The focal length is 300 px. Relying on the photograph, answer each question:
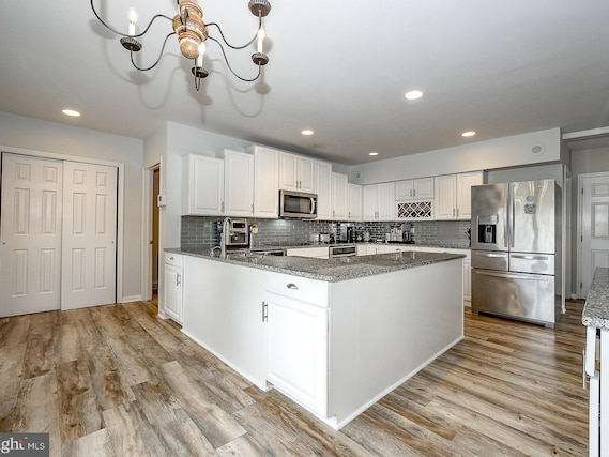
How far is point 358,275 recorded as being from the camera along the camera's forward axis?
1776mm

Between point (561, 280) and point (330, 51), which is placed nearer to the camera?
point (330, 51)

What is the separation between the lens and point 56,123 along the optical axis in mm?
4060

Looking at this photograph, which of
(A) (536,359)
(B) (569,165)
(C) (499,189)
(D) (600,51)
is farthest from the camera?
(B) (569,165)

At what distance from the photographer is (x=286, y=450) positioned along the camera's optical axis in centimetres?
157

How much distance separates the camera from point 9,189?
3842 mm

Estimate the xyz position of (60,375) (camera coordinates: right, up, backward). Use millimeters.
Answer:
(-1859, -1120, -2389)

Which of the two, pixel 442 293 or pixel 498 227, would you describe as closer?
pixel 442 293

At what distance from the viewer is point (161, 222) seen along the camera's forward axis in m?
3.99

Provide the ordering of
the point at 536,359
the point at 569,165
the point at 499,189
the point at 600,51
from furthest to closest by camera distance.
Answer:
the point at 569,165
the point at 499,189
the point at 536,359
the point at 600,51

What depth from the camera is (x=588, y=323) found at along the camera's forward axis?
918mm

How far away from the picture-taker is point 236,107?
3.27 meters

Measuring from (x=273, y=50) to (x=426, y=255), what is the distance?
2.19 meters

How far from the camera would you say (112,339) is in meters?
3.12

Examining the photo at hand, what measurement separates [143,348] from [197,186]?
185cm

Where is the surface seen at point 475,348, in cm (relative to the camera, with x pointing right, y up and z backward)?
(167, -116, -284)

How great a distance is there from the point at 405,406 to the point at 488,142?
3.83 metres

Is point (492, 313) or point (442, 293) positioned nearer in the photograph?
point (442, 293)

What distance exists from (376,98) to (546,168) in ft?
10.0

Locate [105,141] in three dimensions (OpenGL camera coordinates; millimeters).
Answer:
(-2814, 1234, -4405)

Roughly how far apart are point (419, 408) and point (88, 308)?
4374mm

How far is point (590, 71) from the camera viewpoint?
2.30 m

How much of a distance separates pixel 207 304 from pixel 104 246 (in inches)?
99.3
